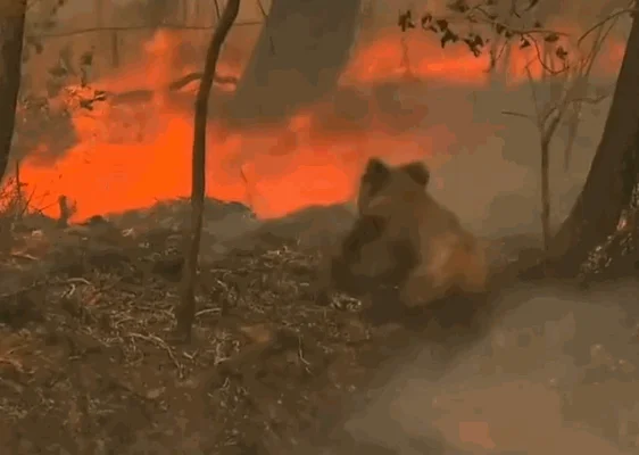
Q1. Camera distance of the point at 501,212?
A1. about 493.0 centimetres

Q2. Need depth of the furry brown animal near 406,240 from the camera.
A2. about 481.7 centimetres

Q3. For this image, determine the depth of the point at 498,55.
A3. about 482.8 centimetres

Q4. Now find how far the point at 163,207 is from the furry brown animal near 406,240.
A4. about 83.9 centimetres

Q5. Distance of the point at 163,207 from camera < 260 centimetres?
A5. no

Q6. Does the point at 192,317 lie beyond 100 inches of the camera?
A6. yes

